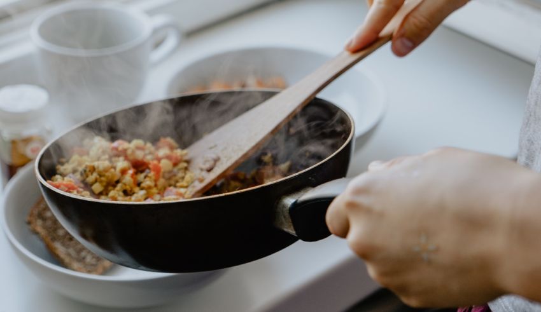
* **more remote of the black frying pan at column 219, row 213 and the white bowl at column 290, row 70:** white bowl
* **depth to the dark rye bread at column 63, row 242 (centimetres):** 79.0
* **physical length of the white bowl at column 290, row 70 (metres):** 0.214
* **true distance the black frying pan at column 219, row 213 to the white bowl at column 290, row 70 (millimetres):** 386
